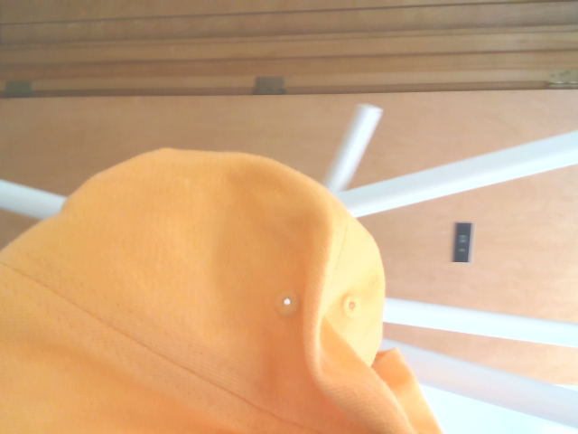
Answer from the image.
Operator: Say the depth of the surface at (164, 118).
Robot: 174.4 centimeters
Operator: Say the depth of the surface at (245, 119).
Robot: 171.6 centimeters
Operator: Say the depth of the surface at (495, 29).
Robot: 162.1 centimeters
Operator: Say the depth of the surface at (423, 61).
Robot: 165.1 centimeters
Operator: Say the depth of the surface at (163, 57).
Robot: 177.2 centimeters
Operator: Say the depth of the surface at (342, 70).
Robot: 168.5 centimeters
